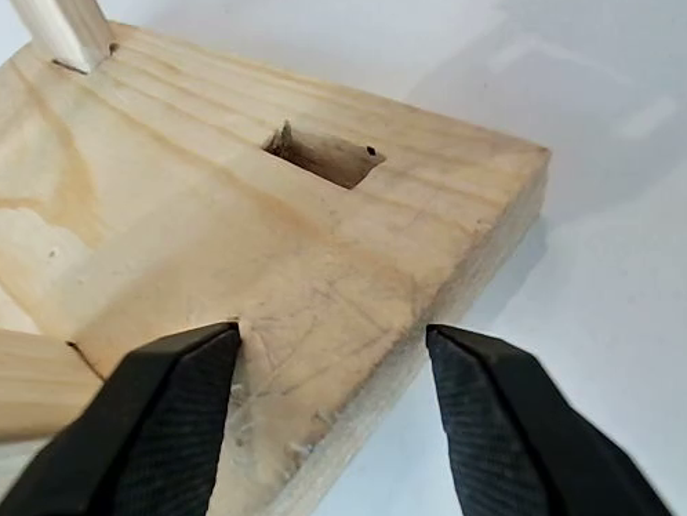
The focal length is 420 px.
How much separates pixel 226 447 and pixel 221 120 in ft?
0.377

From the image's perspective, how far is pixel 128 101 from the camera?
17.6cm

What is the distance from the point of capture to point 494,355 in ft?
0.237

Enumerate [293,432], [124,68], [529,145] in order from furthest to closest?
[124,68]
[529,145]
[293,432]

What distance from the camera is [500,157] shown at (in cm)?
11.9

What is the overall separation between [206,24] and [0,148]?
14.3 cm

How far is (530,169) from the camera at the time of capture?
116 mm

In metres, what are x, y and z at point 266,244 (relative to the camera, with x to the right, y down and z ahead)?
(-0.021, -0.003, 0.116)

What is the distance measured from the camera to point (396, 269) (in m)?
0.102

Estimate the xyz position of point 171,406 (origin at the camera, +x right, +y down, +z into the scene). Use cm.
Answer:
(-2.7, 2.3, 6.3)

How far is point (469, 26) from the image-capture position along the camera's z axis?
0.211 m

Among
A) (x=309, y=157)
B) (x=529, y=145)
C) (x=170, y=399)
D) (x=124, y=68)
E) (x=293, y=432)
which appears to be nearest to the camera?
(x=170, y=399)

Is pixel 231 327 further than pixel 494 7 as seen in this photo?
No

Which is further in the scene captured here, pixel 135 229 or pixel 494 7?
pixel 494 7

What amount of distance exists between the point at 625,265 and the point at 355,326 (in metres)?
0.094

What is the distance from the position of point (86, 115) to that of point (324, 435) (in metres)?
0.170

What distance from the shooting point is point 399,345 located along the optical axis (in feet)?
0.306

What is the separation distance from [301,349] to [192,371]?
29 mm

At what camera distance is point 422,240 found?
0.349 ft

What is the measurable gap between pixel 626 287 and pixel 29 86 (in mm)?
261

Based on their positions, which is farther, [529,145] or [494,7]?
[494,7]

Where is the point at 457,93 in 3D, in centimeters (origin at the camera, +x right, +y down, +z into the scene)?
(4.8, -6.9, 19.1)

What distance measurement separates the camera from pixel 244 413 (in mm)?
89
